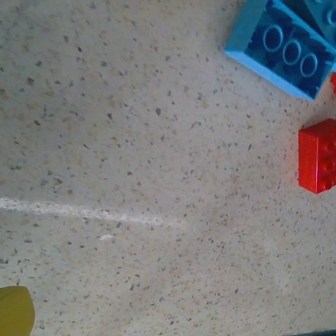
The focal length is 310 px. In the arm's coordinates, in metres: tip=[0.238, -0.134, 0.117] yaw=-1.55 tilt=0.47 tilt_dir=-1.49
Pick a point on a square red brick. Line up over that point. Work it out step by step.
Square red brick: pixel (324, 156)
Where the gripper would land: (102, 179)
Error right in the picture ≈ 0.154 m
Error up in the picture ≈ -0.003 m
Picture right, in the arm's axes = (cos(yaw), sin(yaw)) = (cos(-1.55), sin(-1.55)) = (0.021, -1.000)
Picture up, in the arm's axes = (-sin(yaw), cos(yaw)) = (1.000, 0.021)
Move = error right × picture right + error up × picture up = 0.154 × (0.021, -1.000) + (-0.003) × (1.000, 0.021) = (0.000, -0.154) m
Target = tip + move = (0.238, -0.134) + (0.000, -0.154) = (0.238, -0.288) m
Length of the move = √(0.000² + (-0.154)²) = 0.154 m
Lined up before moving (within 0.02 m)? 0.154 ≥ 0.02, so no
